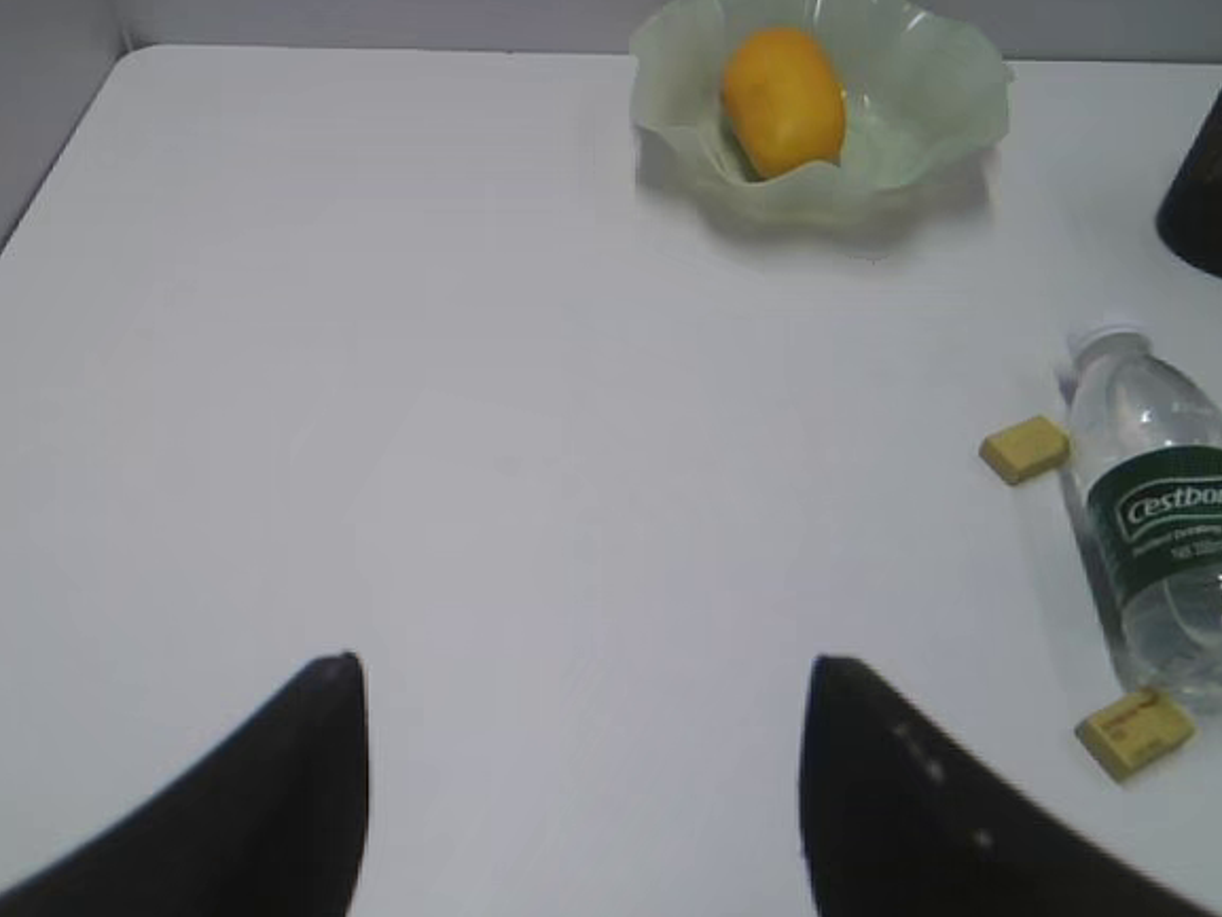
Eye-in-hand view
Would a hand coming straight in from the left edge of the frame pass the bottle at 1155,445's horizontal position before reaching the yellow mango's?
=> no
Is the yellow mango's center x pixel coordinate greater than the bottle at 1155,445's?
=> no
